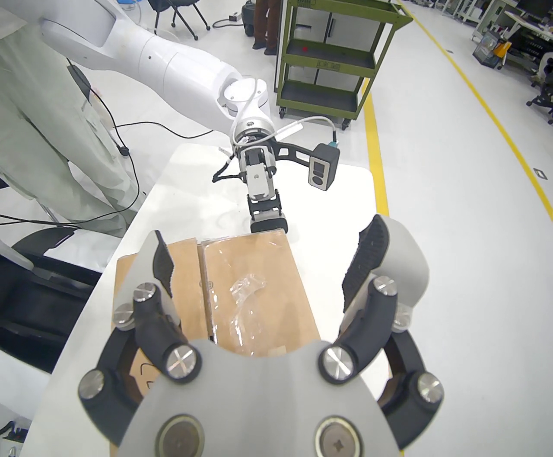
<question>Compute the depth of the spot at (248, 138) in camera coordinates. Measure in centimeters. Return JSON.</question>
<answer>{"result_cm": 29.4}</answer>
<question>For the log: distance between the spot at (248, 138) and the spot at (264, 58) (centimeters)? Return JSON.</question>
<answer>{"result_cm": 242.2}</answer>
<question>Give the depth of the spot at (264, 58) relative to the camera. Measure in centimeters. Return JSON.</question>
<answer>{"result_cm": 211.5}</answer>
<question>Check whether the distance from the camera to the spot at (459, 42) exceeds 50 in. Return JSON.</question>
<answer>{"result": true}</answer>
